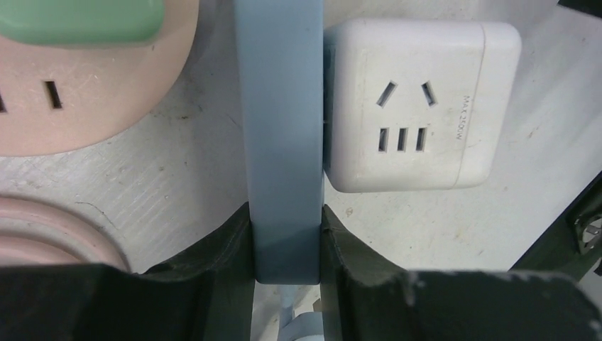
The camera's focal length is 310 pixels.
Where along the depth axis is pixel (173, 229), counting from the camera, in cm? Roughly 14.4 cm.
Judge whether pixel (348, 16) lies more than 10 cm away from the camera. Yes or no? yes
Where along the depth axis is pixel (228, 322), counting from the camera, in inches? That's 3.4 in.
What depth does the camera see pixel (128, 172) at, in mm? Close to 127 mm.
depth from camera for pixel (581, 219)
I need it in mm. About 298 mm.
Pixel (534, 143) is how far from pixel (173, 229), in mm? It's about 266 mm.
